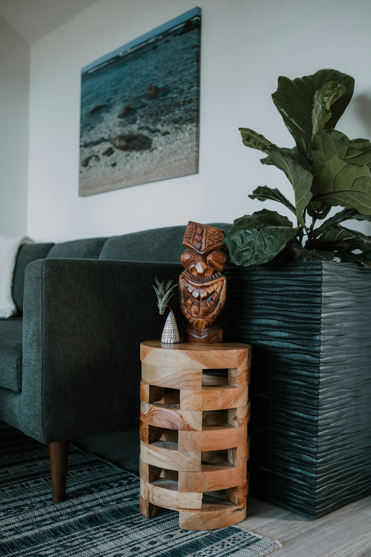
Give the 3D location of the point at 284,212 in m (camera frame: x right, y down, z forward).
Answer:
(0.41, -0.27, 1.85)

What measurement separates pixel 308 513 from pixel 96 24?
3.02 metres

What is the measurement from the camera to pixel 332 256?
132 cm

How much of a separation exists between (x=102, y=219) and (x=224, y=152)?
109 cm

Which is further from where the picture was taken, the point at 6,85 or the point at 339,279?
the point at 6,85

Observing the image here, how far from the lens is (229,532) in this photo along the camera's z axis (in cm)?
117

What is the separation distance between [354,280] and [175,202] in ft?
4.04

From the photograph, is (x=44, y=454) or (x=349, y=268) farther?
(x=44, y=454)

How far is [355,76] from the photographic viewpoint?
64.2 inches

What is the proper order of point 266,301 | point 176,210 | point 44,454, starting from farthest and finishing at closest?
point 176,210 > point 44,454 > point 266,301

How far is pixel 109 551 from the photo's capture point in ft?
3.52

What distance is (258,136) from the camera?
52.2 inches

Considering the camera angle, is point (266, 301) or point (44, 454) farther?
point (44, 454)

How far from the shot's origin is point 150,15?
8.31 ft

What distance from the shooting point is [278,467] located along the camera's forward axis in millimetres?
1335

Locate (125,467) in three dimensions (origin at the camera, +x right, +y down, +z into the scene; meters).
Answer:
(-0.21, 0.66, 1.59)

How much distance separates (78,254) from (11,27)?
7.25 ft

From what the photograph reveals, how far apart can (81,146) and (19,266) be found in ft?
3.02

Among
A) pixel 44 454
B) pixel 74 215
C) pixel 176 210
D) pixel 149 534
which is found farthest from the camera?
pixel 74 215

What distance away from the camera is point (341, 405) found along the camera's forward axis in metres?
1.31

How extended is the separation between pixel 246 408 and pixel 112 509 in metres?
0.48

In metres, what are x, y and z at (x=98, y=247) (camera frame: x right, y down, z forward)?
(-0.46, -0.17, 2.41)

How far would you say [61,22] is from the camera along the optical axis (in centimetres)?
329
